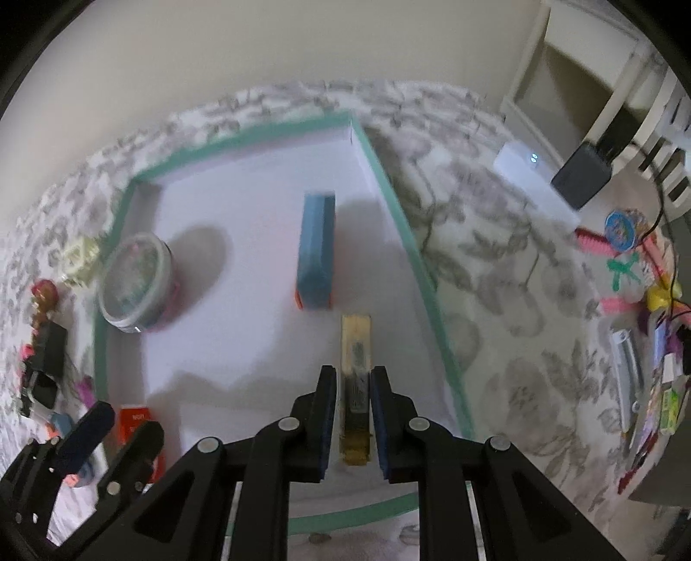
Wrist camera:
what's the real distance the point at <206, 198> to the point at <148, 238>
The distance is about 7.1 cm.
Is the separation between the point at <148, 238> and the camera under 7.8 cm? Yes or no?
no
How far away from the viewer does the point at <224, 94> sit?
27.3 cm or so.
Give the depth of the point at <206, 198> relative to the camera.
Depth: 19.5 cm.
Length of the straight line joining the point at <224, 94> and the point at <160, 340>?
About 36.8 cm apart.
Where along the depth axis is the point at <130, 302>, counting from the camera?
13.3 cm.
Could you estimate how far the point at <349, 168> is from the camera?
21.0 cm or so.
